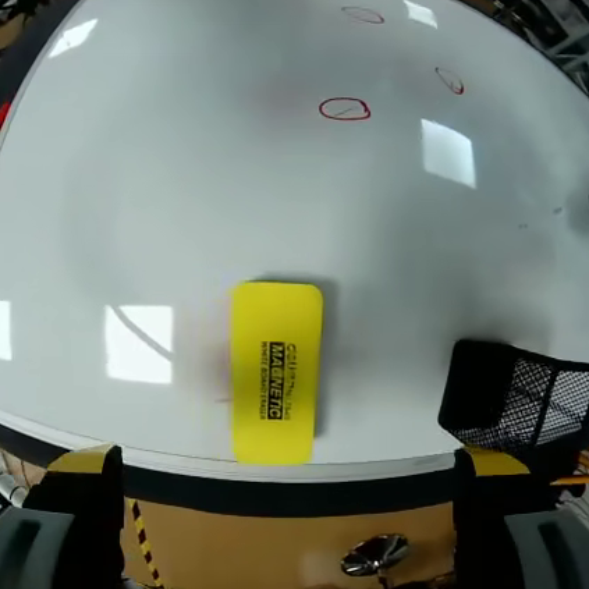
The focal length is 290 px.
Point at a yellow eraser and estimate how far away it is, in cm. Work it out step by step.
Location: (276, 315)
Endpoints: (231, 371), (318, 375)
Apparent span = √((318 - 231)² + (375 - 371)²) = 87 px
Physical span ≈ 4.8 cm
Distance = focal length · physical span / apparent span = 290 · 4.8 / 87 = 16.0 cm
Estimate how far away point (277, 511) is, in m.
0.204
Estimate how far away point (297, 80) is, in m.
0.163
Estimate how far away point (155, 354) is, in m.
0.179
